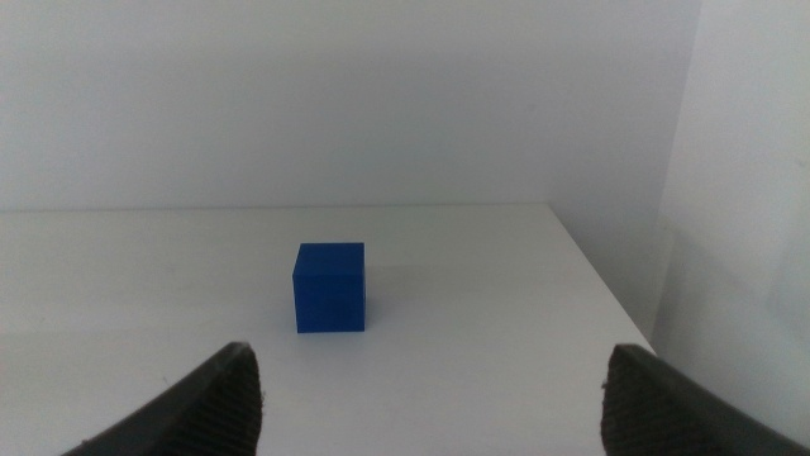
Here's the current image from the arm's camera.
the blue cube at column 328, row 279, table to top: 51mm
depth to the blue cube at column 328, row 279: 402mm
